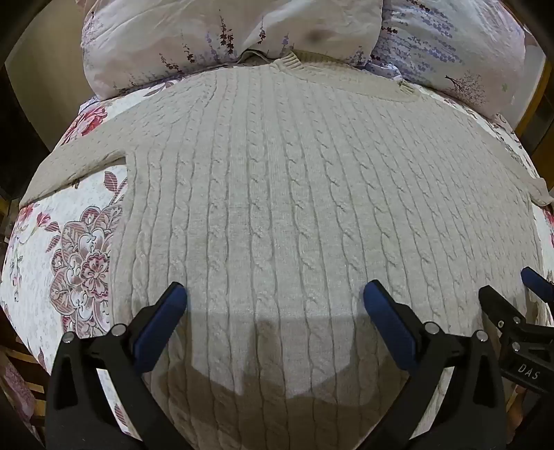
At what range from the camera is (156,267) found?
4.47 inches

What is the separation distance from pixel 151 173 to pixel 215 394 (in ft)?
0.535

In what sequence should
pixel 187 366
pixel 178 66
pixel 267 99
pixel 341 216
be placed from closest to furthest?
1. pixel 187 366
2. pixel 341 216
3. pixel 267 99
4. pixel 178 66

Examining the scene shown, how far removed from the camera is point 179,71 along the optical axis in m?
0.247

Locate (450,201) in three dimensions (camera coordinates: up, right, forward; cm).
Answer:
(2.2, 14.8, 13.5)

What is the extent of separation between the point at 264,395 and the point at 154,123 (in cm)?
25.7

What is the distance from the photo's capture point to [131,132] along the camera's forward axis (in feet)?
0.591

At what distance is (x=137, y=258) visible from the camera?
4.53 inches

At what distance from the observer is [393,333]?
0.073 m

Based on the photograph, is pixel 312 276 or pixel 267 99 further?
pixel 267 99

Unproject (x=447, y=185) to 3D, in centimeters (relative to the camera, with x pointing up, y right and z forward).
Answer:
(3.8, 15.5, 14.3)

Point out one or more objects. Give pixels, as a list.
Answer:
- floral bedspread (45, 235)
- cream cable-knit sweater (277, 194)

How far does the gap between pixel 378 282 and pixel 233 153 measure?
0.134m

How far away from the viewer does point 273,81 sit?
0.714ft

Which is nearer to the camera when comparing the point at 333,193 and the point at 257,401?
the point at 257,401

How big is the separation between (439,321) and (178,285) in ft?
0.515

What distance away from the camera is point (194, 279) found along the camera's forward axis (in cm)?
11.2

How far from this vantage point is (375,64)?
247 millimetres
